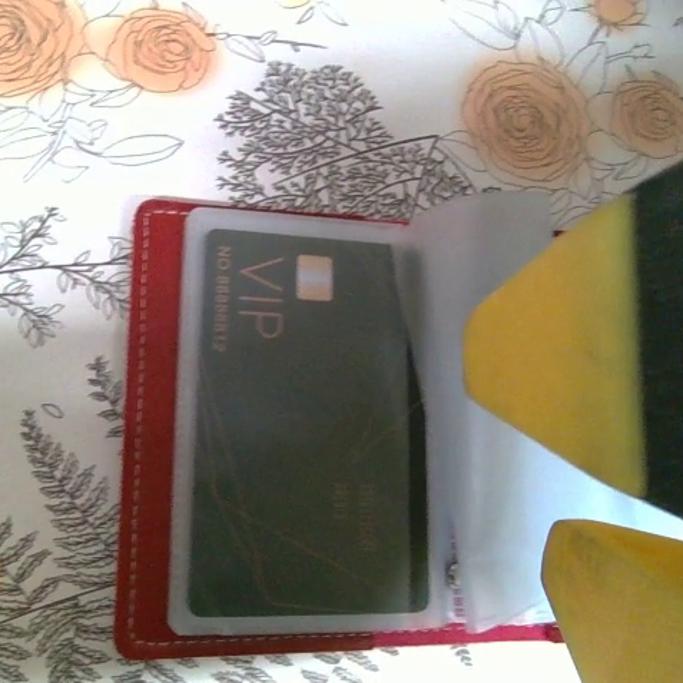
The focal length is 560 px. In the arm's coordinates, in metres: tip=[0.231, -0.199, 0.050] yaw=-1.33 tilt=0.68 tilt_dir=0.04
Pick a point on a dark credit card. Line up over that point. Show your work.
Dark credit card: at (309, 504)
Where the gripper would land: (246, 528)
Offset right in the picture ≈ 0.015 m
Offset up in the picture ≈ 0.006 m
Picture right, in the arm's axes = (cos(yaw), sin(yaw)) = (cos(-1.33), sin(-1.33)) = (0.238, -0.971)
Picture up, in the arm's axes = (-sin(yaw), cos(yaw)) = (0.971, 0.238)
Move = offset right × picture right + offset up × picture up = 0.015 × (0.238, -0.971) + 0.006 × (0.971, 0.238) = (0.009, -0.013) m
Target = tip + move = (0.231, -0.199) + (0.009, -0.013) = (0.240, -0.212) m
Length of the move = √(0.009² + (-0.013)²) = 0.016 m
Lined up already (within 0.02 m)? 0.016 < 0.02, so yes
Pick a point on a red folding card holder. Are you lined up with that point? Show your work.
Red folding card holder: at (145, 636)
Where the gripper would land: (246, 528)
Offset right in the picture ≈ -0.022 m
Offset up in the picture ≈ -0.022 m
Picture right, in the arm's axes = (cos(yaw), sin(yaw)) = (cos(-1.33), sin(-1.33)) = (0.238, -0.971)
Picture up, in the arm's axes = (-sin(yaw), cos(yaw)) = (0.971, 0.238)
Move = offset right × picture right + offset up × picture up = -0.022 × (0.238, -0.971) + (-0.022) × (0.971, 0.238) = (-0.027, 0.016) m
Target = tip + move = (0.231, -0.199) + (-0.027, 0.016) = (0.204, -0.183) m
Length of the move = √((-0.027)² + 0.016²) = 0.031 m
Lined up (within 0.02 m)? 0.031 ≥ 0.02, so no
